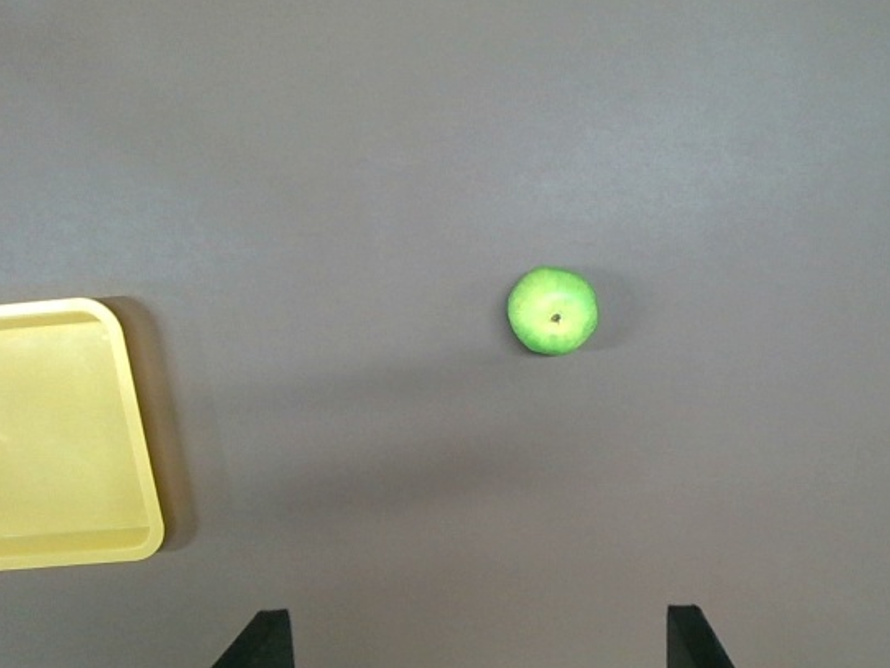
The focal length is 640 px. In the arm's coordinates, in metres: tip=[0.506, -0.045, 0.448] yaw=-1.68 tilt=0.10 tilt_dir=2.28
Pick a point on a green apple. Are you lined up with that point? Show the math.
Green apple: pixel (553, 310)
Spot straight below the gripper: (537, 361)
Offset right in the picture ≈ 0.015 m
Offset up in the picture ≈ 0.053 m
Picture right, in the arm's axes = (cos(yaw), sin(yaw)) = (cos(-1.68), sin(-1.68)) = (-0.109, -0.994)
Picture up, in the arm's axes = (-sin(yaw), cos(yaw)) = (0.994, -0.109)
Move = offset right · picture right + offset up · picture up = 0.015 · (-0.109, -0.994) + 0.053 · (0.994, -0.109) = (0.051, -0.021) m
Goal = tip + move = (0.506, -0.045) + (0.051, -0.021) = (0.557, -0.066) m
Distance to move = √(0.051² + (-0.021)²) = 0.055 m
Lined up (within 0.02 m)? 0.055 ≥ 0.02, so no
